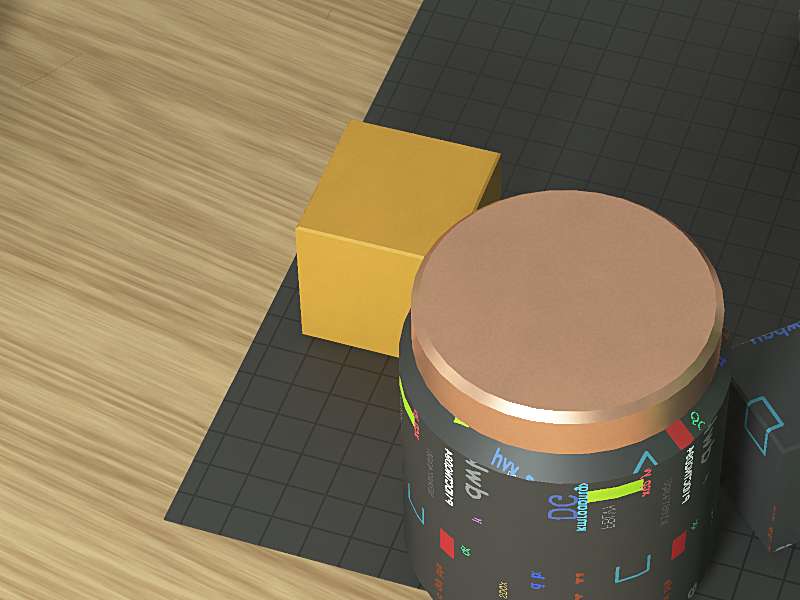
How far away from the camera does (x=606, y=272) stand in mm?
663

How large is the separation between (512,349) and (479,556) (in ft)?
0.195

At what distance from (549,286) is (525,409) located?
0.124 feet

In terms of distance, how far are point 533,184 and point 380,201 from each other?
78 millimetres

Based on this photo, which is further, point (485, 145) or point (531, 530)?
point (485, 145)

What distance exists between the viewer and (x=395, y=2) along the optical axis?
870 millimetres

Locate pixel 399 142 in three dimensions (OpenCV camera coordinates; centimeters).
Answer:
(0.0, -4.3, 76.6)

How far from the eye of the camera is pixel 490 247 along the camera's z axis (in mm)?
669

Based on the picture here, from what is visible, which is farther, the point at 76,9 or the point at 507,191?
the point at 76,9

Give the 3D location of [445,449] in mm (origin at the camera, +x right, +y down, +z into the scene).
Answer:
(11, 35, 657)

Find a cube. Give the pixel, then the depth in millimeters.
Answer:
[382, 228], 744 millimeters

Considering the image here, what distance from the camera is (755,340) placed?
2.351 feet

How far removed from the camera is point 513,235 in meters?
0.672

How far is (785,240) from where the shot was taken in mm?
798

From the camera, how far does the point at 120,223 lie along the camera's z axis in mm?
809

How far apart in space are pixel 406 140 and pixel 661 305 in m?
0.133

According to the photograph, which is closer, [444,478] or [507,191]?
[444,478]

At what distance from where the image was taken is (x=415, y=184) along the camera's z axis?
75.5 centimetres
